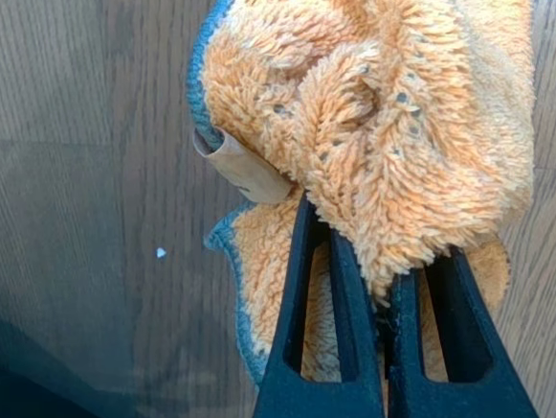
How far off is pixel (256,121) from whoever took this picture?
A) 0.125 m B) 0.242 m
A
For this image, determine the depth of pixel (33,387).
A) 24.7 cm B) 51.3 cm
B
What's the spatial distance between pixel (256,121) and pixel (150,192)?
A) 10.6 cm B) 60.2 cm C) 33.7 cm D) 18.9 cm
C
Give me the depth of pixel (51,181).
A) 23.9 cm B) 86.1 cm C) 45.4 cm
C
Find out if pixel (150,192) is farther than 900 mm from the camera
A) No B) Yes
A
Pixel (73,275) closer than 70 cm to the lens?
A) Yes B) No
A
